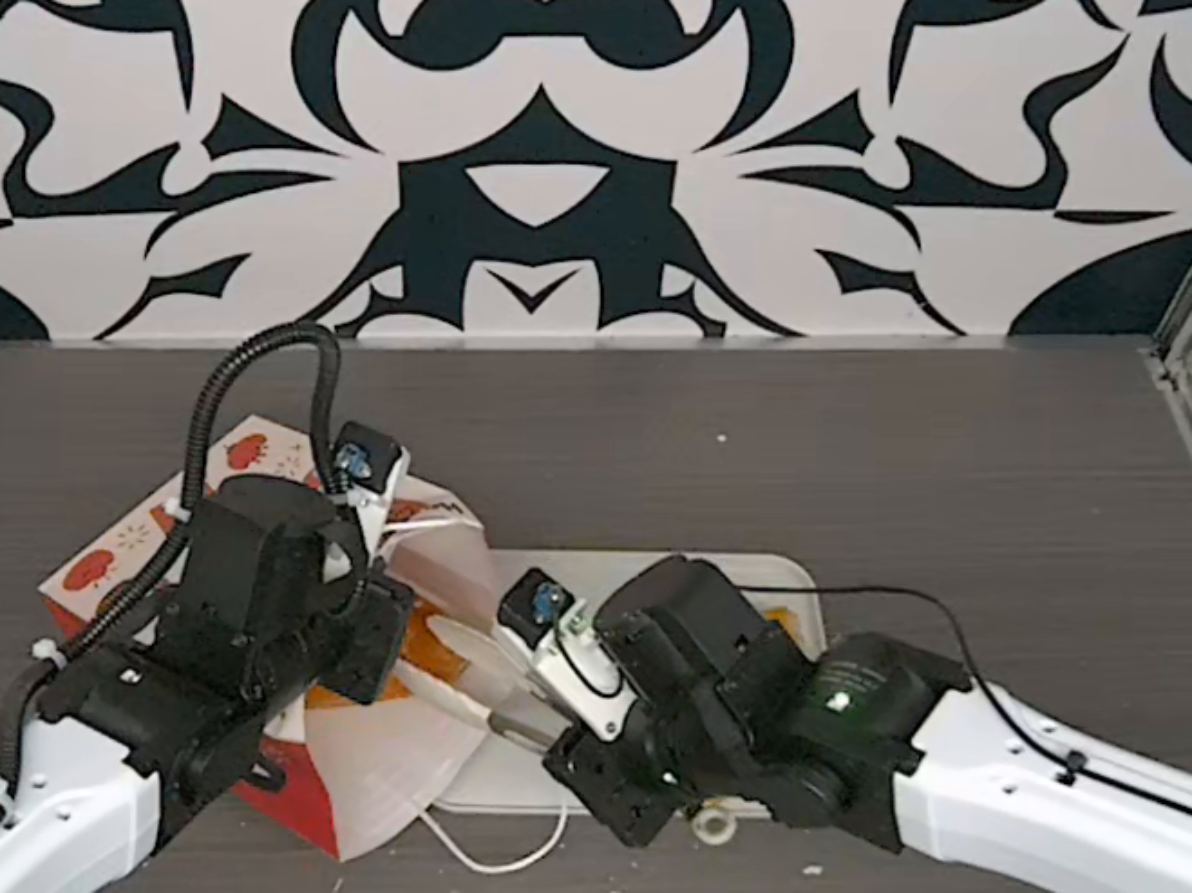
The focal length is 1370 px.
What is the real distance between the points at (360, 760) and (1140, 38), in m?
0.798
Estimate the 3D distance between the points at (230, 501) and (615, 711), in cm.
23.4
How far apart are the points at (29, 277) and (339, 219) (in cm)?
28.7
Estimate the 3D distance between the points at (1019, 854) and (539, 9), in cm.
71.7
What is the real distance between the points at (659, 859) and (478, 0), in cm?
62.9
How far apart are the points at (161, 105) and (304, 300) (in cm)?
22.6
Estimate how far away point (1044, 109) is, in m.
1.096
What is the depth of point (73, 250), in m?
1.193
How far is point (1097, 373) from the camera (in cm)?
125.2
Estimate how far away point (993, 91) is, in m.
1.082
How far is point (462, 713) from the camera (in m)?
0.839
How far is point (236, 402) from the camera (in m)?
0.595
